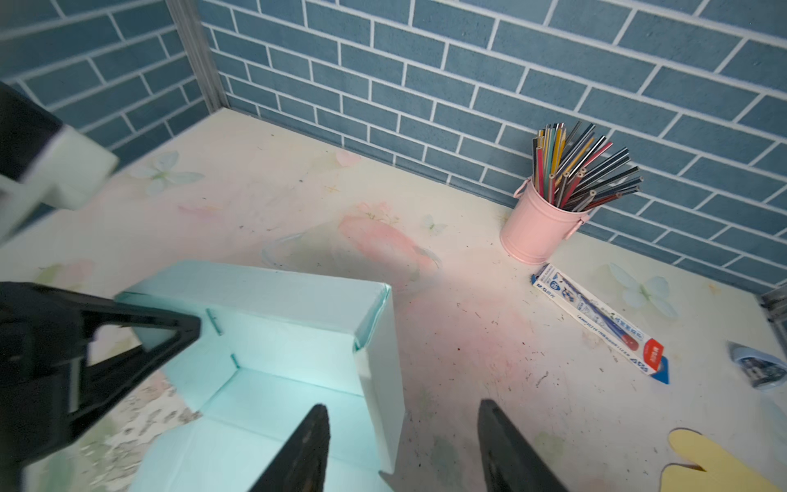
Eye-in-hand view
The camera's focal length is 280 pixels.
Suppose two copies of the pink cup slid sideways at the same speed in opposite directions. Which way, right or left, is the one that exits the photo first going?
right

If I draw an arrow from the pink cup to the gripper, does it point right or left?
left

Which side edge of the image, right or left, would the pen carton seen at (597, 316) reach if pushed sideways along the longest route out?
left

